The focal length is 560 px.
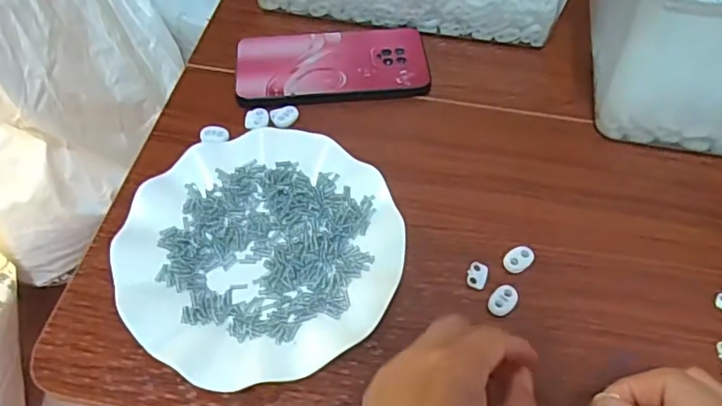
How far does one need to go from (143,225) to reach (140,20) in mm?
479

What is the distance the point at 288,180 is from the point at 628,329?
25.0 cm

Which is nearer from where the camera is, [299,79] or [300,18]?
[299,79]

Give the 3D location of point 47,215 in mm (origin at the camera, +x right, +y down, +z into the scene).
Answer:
(-398, 15, 711)

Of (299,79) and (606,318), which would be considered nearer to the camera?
(606,318)

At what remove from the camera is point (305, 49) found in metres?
0.49

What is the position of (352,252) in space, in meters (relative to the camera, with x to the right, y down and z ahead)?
(-0.006, 0.033, 0.379)

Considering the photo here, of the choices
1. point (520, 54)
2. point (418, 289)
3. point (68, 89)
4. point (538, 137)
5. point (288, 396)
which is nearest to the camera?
point (288, 396)

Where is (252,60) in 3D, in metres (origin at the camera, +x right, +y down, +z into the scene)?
(-0.093, -0.123, 0.483)

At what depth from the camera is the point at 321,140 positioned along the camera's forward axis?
0.42 m

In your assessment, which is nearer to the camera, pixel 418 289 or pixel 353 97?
pixel 418 289

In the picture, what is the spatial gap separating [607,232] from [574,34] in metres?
0.22

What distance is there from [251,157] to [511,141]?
8.11 inches

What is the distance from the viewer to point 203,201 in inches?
15.76

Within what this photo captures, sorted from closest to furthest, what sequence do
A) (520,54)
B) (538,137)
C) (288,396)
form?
1. (288,396)
2. (538,137)
3. (520,54)

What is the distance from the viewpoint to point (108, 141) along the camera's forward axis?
71.7cm

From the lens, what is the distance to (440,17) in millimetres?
502

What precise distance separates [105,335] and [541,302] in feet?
0.93

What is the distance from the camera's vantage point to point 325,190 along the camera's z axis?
405 mm

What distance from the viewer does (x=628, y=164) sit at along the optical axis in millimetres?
434

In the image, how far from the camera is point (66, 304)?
36.5 cm

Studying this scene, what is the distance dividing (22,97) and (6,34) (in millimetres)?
67

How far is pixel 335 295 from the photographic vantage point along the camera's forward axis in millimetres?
363
